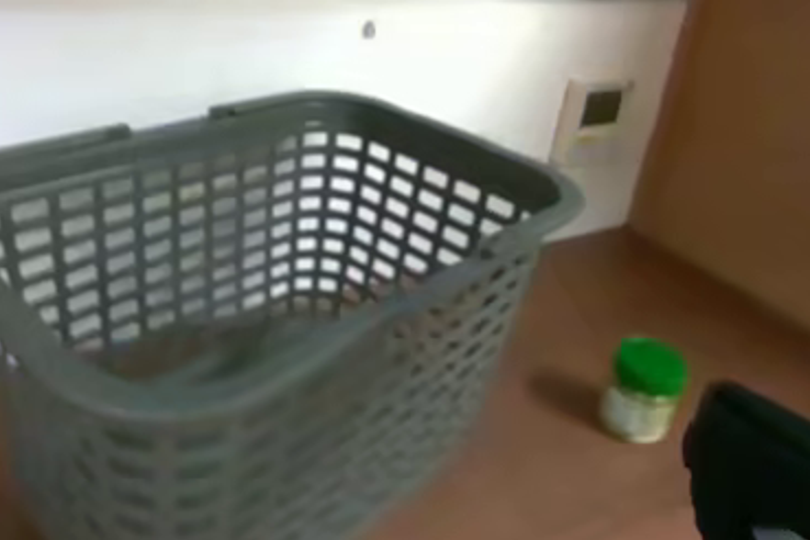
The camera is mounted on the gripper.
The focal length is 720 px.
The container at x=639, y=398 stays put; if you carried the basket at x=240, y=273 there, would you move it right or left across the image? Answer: right
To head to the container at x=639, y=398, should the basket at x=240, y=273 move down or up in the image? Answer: down
